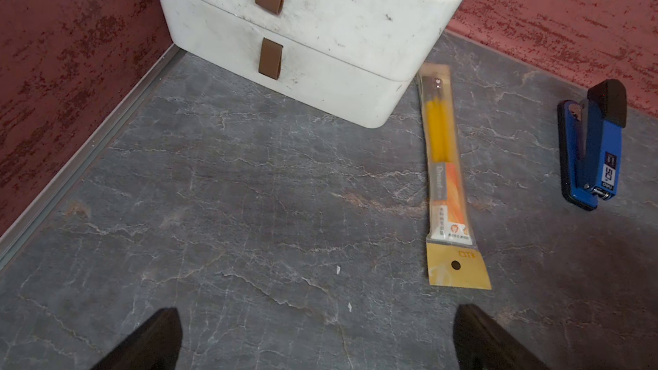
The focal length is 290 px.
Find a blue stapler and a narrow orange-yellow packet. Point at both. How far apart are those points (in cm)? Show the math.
Blue stapler: pixel (593, 119), depth ≈ 33.9 cm
Narrow orange-yellow packet: pixel (457, 268), depth ≈ 25.7 cm
Gap in the image plane ≈ 24.3 cm
Depth gap = 33.9 - 25.7 = 8.2 cm
Straight-line distance = √(gap in the image plane² + depth gap²) = √(24.3² + 8.2²) = 25.6 cm
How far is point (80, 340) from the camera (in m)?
0.199
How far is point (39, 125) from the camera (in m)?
0.255
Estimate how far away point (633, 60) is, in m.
0.410
